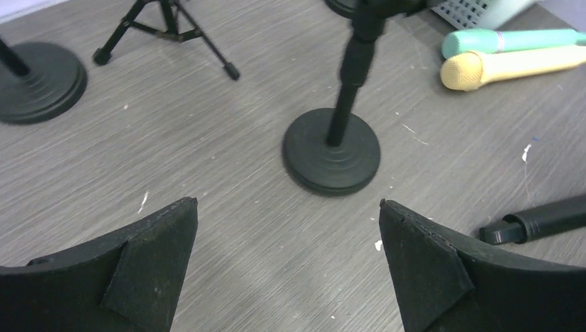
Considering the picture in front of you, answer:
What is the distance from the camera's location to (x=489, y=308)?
67 millimetres

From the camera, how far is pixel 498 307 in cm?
6.4

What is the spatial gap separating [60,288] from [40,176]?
32.5cm

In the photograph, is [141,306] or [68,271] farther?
[141,306]

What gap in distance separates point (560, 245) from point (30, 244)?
0.53m

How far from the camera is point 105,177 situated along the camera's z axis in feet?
1.04

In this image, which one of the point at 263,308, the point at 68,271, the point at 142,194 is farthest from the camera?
the point at 142,194

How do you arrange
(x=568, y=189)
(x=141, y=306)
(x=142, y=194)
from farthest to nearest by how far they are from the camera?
(x=568, y=189), (x=142, y=194), (x=141, y=306)

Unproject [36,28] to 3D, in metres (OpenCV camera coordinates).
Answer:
(-0.332, -0.178, 0.397)

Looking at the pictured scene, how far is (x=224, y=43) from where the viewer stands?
16.30 inches

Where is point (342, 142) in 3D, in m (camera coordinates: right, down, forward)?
(0.053, -0.026, 0.332)

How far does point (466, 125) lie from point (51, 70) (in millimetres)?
499

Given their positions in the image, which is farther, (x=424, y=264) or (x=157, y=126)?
(x=157, y=126)

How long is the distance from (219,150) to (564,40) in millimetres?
506

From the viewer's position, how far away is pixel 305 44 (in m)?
0.43

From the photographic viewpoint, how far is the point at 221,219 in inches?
12.10

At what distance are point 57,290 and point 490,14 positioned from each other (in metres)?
0.51

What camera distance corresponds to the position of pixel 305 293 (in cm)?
28.3

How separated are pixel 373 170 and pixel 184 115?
0.734ft

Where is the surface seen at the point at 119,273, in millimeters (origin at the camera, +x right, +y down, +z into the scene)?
(-47, 29, 83)

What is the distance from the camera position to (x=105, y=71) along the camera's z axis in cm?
37.6

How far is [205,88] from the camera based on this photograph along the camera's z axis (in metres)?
0.38

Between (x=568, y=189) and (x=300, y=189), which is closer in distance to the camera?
(x=300, y=189)
